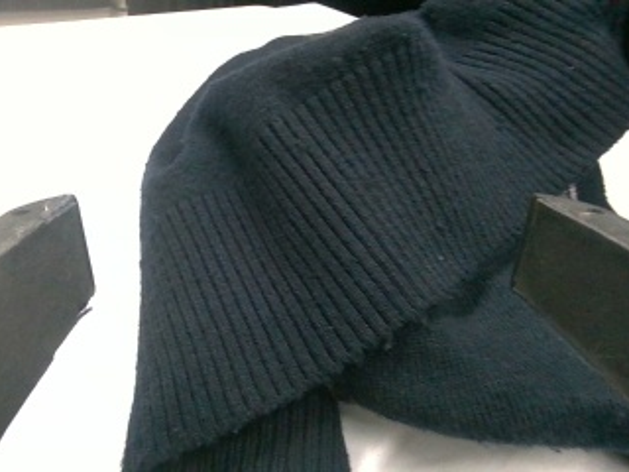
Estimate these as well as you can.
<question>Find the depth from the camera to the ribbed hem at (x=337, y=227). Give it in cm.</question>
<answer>12.1 cm, roughly.</answer>
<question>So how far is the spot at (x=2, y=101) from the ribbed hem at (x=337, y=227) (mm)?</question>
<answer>Approximately 253 mm.</answer>
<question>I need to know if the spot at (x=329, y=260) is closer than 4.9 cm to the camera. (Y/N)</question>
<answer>N.</answer>
